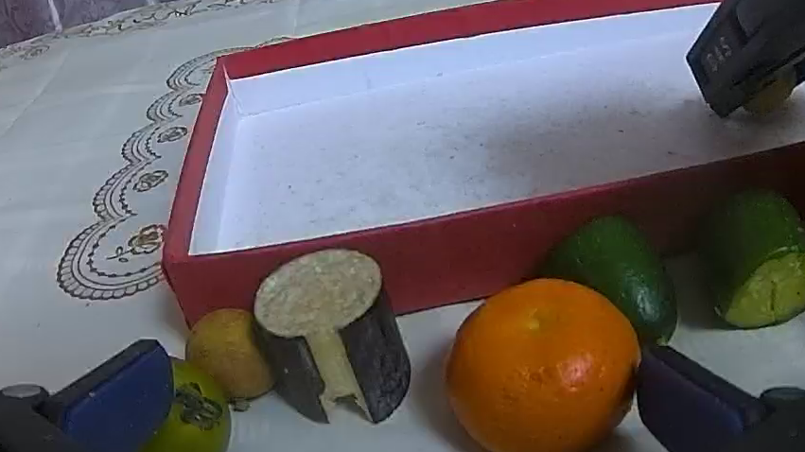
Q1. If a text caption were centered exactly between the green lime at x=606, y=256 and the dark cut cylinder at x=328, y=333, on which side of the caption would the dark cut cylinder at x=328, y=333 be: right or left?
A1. left

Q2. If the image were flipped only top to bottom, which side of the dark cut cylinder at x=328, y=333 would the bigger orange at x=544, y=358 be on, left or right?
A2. right

